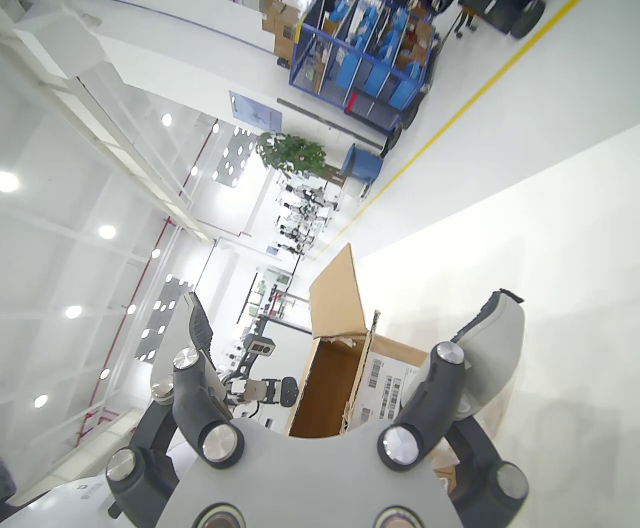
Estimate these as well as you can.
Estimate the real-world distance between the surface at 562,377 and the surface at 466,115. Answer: The 3D distance between the surface at 562,377 and the surface at 466,115 comes to 2.23 meters.
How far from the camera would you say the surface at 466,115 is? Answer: The distance from the camera to the surface at 466,115 is 1.85 meters.
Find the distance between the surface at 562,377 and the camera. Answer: The camera is separated from the surface at 562,377 by 0.24 meters.
